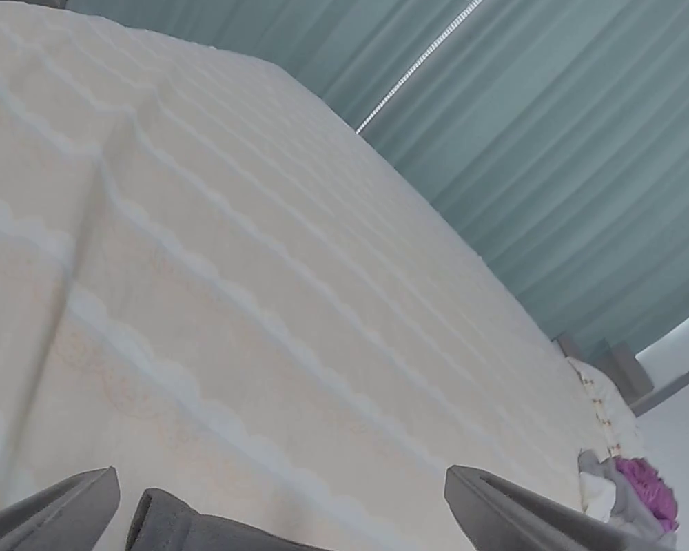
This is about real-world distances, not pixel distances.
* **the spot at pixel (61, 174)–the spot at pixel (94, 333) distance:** 0.110 m
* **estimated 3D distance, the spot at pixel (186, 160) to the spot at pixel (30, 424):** 0.238 m
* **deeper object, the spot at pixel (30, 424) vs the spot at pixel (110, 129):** The spot at pixel (110, 129)
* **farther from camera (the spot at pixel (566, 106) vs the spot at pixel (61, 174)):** The spot at pixel (566, 106)
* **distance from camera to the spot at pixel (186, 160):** 0.272 m
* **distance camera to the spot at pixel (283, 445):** 0.164 m
